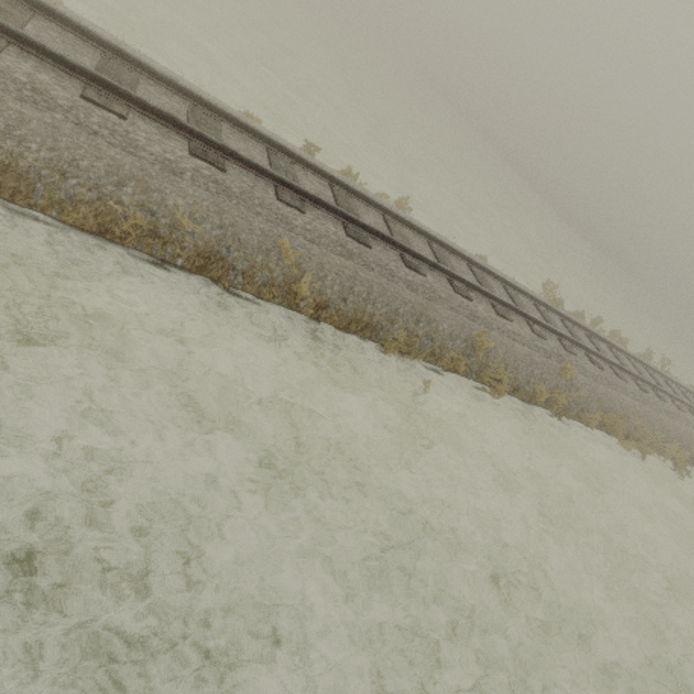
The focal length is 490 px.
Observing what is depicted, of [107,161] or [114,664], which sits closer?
[114,664]

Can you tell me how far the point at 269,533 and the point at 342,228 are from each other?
5.88m

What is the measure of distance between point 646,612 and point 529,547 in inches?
113

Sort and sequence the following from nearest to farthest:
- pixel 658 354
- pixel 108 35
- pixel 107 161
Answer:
pixel 107 161, pixel 108 35, pixel 658 354

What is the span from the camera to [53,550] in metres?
4.15

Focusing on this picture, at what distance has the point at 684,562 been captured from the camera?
33.4 feet

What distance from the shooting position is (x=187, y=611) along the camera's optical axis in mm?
4305

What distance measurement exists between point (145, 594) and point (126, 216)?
14.8 feet

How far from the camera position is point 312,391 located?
296 inches

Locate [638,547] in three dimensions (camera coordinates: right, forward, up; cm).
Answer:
(627, 953, -430)

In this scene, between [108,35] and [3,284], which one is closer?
[3,284]

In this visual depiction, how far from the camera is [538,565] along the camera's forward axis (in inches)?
290

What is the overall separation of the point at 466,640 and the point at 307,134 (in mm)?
16090

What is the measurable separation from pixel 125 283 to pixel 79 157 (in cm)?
152

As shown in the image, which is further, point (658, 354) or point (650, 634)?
point (658, 354)

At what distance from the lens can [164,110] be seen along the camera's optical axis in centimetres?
781

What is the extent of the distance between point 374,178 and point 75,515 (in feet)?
52.8

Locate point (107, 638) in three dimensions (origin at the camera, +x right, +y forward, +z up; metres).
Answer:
(-1.88, 3.86, -2.32)

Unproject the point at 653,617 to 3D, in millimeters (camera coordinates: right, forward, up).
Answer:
(5633, 8007, -4959)

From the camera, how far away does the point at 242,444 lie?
19.8 ft

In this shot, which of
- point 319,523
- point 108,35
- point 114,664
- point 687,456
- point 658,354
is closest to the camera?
point 114,664

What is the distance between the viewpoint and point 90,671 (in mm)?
3656

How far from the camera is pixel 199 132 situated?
8024mm
